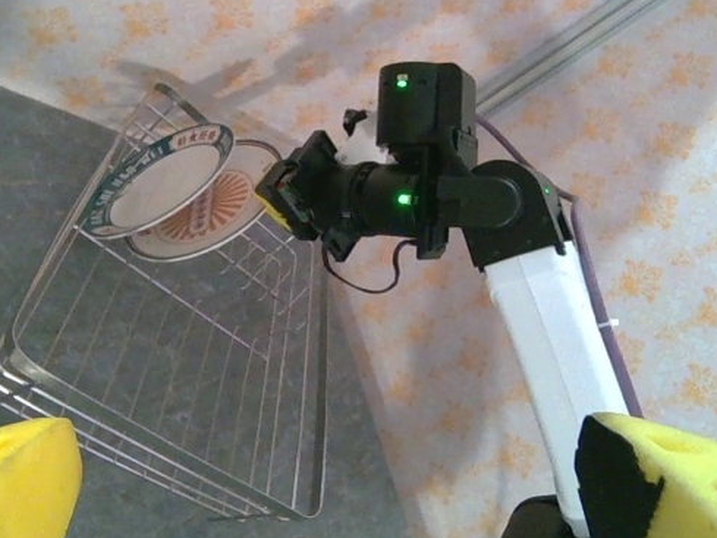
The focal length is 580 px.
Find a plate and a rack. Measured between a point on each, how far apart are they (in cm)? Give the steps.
Plate: pixel (160, 178), depth ≈ 60.3 cm
Rack: pixel (184, 368), depth ≈ 62.2 cm
Offset across the image ≈ 20.5 cm
Depth offset = 62.2 - 60.3 = 1.9 cm
Straight-line distance = √(offset across the image² + depth offset²) = √(20.5² + 1.9²) = 20.6 cm
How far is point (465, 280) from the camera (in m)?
0.88
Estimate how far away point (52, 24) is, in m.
0.58
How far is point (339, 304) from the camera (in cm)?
101.0
